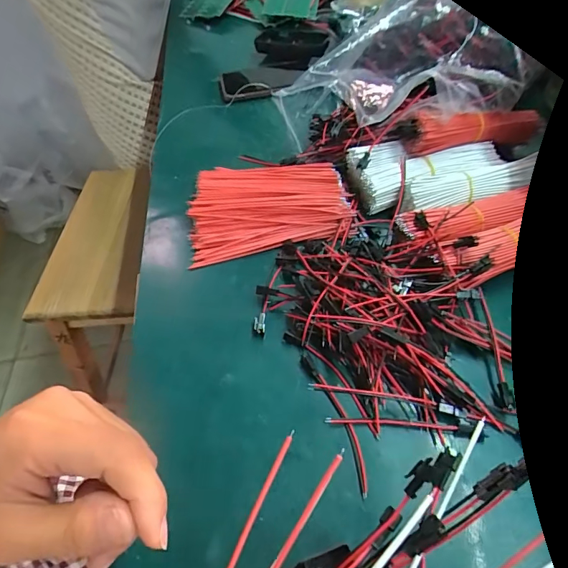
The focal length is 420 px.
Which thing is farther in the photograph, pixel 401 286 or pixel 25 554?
pixel 401 286

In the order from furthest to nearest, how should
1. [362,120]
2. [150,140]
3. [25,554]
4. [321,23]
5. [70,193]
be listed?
1. [70,193]
2. [150,140]
3. [321,23]
4. [362,120]
5. [25,554]

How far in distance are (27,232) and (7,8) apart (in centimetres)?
65.6

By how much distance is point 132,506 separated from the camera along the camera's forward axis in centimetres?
16.6

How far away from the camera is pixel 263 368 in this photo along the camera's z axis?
1.025 ft

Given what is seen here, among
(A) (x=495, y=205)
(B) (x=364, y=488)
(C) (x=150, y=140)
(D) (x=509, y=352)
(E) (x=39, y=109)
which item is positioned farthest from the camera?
(E) (x=39, y=109)

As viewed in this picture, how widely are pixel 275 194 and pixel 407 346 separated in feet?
0.66

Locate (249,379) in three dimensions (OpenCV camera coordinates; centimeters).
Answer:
(-2.5, 6.9, 30.6)

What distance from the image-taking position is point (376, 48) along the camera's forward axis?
450mm

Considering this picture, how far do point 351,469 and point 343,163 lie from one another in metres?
0.30

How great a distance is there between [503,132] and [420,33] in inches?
5.09

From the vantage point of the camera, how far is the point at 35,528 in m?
0.16

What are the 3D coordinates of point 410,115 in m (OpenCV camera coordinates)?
(0.120, -0.159, 0.398)

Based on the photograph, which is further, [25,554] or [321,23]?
[321,23]

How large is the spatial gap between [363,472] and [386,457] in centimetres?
1.8

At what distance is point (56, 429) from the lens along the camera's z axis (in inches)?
6.79

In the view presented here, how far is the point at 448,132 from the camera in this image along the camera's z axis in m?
0.39

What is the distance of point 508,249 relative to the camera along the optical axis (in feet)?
1.08

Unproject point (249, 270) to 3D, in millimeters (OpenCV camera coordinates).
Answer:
(-30, -12, 374)

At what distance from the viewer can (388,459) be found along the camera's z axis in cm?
26.6

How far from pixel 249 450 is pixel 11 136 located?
4.922 ft

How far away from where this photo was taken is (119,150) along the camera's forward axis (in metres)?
0.89

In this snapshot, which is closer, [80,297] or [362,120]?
[362,120]
